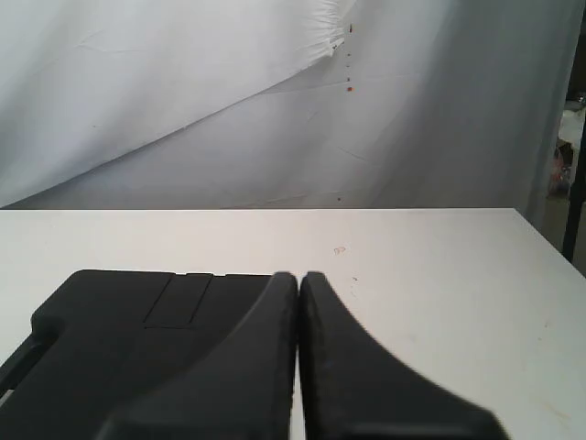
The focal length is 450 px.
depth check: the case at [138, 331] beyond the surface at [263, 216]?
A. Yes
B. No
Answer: B
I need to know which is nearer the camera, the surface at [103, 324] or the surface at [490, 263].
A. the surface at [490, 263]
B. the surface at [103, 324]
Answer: B
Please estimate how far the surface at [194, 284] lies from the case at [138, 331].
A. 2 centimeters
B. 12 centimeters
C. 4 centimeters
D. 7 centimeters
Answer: D
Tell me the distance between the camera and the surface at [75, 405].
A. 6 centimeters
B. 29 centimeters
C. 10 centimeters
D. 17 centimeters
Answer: B
